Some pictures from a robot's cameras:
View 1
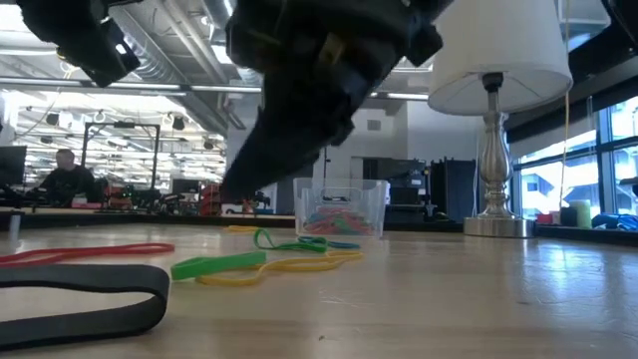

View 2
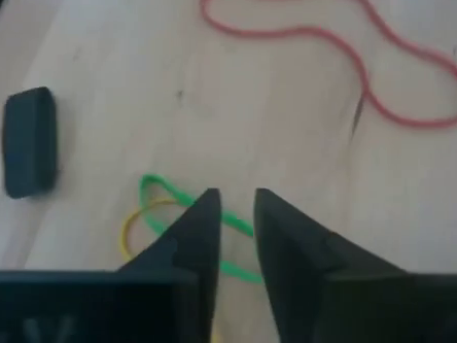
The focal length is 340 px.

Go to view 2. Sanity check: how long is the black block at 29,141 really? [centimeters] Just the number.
5.4
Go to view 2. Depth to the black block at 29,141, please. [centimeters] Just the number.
16.2
